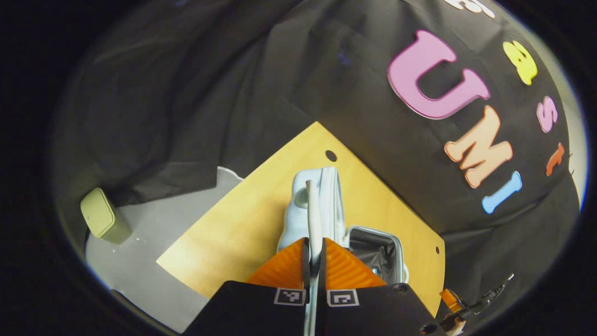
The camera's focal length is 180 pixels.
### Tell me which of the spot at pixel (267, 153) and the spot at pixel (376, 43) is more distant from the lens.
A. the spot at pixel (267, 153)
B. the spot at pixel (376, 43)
A

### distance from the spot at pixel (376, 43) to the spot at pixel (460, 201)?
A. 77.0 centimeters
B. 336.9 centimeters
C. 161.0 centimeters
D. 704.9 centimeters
A

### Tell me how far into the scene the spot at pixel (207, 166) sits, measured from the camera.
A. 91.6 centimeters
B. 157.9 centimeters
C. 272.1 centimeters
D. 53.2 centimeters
A

